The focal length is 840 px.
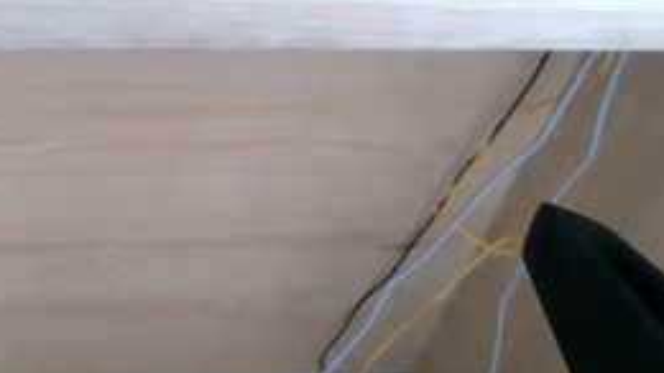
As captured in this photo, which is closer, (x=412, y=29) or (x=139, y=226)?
(x=412, y=29)

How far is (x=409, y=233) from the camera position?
1.094 metres

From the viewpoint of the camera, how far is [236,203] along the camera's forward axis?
0.973m

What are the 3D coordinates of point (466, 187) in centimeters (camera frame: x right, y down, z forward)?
(14.9, 0.6, 104.5)

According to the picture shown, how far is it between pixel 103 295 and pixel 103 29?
838 millimetres

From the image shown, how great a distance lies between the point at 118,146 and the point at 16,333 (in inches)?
12.80

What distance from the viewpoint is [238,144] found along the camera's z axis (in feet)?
3.004

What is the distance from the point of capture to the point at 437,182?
1.041m

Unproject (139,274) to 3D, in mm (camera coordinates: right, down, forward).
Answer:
(-231, 108, 1012)

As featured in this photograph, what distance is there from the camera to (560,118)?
38.43 inches

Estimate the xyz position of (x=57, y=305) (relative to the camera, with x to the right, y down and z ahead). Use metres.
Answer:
(-0.334, 0.147, 1.009)

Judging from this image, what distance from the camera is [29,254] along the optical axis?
934mm

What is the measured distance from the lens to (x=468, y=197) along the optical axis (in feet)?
3.463

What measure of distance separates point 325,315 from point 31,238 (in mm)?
426

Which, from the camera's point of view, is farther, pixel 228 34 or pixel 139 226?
pixel 139 226

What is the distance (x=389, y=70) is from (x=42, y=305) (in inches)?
19.28

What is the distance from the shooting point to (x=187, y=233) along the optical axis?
985 millimetres

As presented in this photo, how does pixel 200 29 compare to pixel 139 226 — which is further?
pixel 139 226

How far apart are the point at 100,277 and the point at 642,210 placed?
0.577m

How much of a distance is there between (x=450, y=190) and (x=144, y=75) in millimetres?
406

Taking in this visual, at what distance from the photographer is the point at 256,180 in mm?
960
